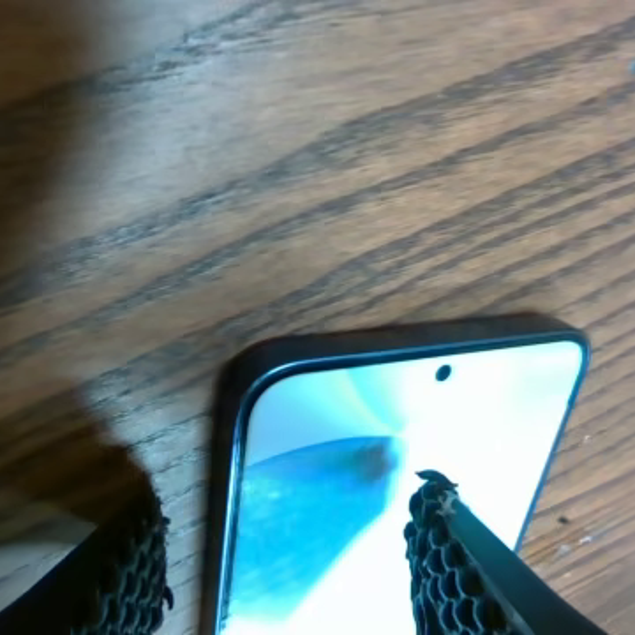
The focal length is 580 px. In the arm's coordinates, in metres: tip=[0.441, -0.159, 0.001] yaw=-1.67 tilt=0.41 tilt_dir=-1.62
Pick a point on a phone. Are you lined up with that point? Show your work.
Phone: at (357, 408)
Spot straight below the gripper: (258, 512)
Error right in the picture ≈ 0.016 m
Error up in the picture ≈ 0.018 m
Picture right, in the arm's axes = (cos(yaw), sin(yaw)) = (cos(-1.67), sin(-1.67)) = (-0.099, -0.995)
Picture up, in the arm's axes = (-sin(yaw), cos(yaw)) = (0.995, -0.099)
Move = error right * picture right + error up * picture up = 0.016 * (-0.099, -0.995) + 0.018 * (0.995, -0.099) = (0.016, -0.018) m
Goal = tip + move = (0.441, -0.159) + (0.016, -0.018) = (0.457, -0.177) m
Length of the move = sqrt(0.016^2 + (-0.018)^2) = 0.024 m
Lined up (within 0.02 m)? 0.024 >= 0.02, so no
